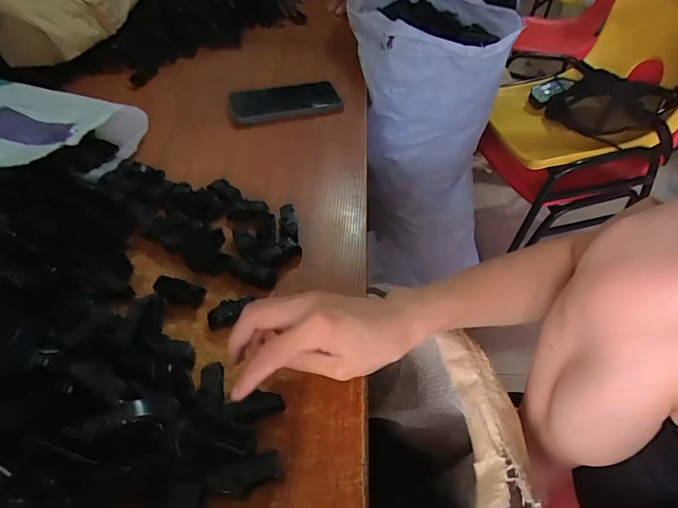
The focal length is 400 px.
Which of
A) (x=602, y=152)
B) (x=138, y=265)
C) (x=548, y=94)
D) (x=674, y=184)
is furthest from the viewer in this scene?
(x=548, y=94)

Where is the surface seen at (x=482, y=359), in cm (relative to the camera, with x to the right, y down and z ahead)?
(12.3, 9.0, 34.6)

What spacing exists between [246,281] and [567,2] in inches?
107.81

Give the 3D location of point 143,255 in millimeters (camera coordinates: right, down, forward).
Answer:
(-204, 1, 419)

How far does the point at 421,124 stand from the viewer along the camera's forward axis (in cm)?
64.0

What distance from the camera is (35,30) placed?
1.992ft

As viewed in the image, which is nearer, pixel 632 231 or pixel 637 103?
pixel 632 231

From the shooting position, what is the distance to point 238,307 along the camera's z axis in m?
0.360

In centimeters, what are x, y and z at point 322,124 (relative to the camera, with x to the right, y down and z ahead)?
(-2.4, -18.8, 58.7)

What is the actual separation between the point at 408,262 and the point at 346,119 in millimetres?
340

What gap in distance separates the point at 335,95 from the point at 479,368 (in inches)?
18.36

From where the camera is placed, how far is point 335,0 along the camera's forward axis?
3.034 feet

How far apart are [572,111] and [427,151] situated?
509 millimetres

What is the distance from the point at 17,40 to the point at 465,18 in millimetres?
766

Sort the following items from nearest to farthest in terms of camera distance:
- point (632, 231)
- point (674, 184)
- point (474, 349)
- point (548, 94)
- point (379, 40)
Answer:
point (632, 231)
point (674, 184)
point (474, 349)
point (379, 40)
point (548, 94)

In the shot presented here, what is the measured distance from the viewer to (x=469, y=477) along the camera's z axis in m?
0.384

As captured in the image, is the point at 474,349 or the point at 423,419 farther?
the point at 423,419

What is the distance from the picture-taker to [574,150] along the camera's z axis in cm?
89.4

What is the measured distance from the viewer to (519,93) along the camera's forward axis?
1.041 m

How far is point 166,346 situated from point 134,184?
0.704 feet

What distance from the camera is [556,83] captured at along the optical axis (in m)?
1.016

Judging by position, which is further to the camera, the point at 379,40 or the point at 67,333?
the point at 379,40

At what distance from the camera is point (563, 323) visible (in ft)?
0.865
